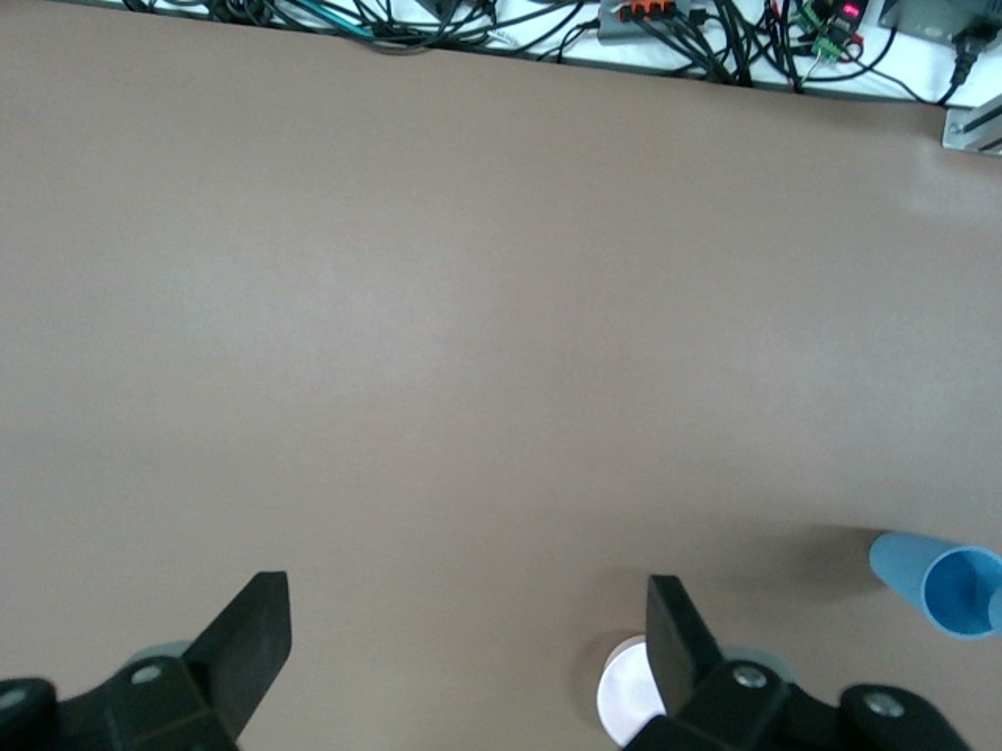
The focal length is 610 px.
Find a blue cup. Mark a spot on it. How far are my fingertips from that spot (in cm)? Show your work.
Where the fingertips would meet: pixel (467, 611), depth ~ 16.4 cm
Blue cup: pixel (951, 582), depth ~ 58.4 cm
Ahead = object depth - fingertip depth = 58.4 - 16.4 = 42.0 cm
Right of the fingertips ~ 44.3 cm
Down from the fingertips ~ 13.3 cm
Straight-line distance = sqrt(ahead**2 + right**2 + down**2) = sqrt(42.0**2 + 44.3**2 + 13.3**2) = 62.5 cm
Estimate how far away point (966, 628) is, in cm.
53.7
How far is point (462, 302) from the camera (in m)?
0.657
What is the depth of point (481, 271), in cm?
65.5
